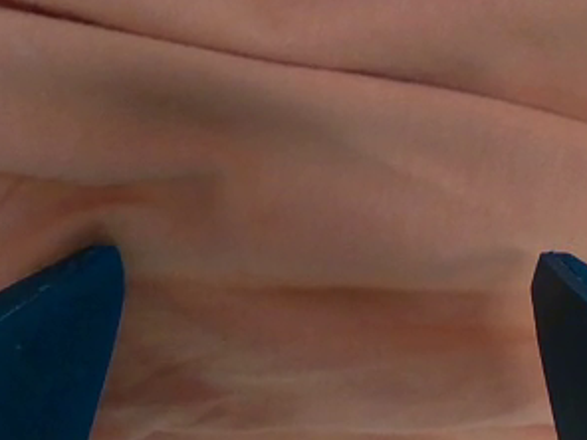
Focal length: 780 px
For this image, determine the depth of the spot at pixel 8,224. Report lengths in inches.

5.7 inches

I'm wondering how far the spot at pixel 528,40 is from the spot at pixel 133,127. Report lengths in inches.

3.1 inches

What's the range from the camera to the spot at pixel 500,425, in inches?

7.0 inches

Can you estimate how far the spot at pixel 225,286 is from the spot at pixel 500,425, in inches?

2.9 inches

